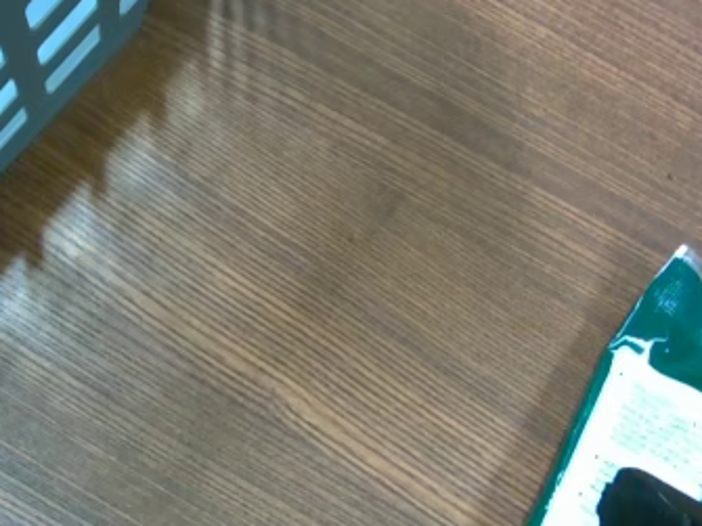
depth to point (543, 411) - 27.7 cm
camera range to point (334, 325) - 26.5 cm
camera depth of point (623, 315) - 29.3 cm
